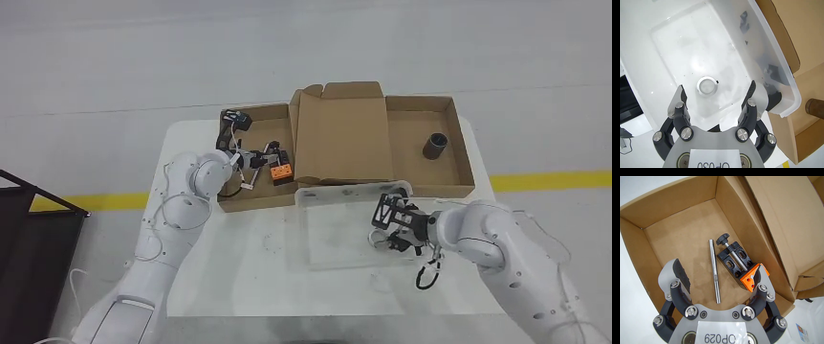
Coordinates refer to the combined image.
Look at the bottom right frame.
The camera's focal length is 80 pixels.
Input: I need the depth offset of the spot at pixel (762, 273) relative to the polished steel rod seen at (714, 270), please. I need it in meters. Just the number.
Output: -0.079
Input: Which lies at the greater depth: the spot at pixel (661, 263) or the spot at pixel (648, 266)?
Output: spot at pixel (661, 263)
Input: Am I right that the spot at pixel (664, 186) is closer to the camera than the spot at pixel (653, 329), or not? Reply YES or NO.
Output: YES.
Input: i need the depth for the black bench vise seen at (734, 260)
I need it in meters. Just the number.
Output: 0.185
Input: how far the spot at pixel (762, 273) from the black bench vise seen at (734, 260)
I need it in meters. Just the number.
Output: 0.090
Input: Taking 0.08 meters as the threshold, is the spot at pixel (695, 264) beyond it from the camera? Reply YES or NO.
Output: YES.
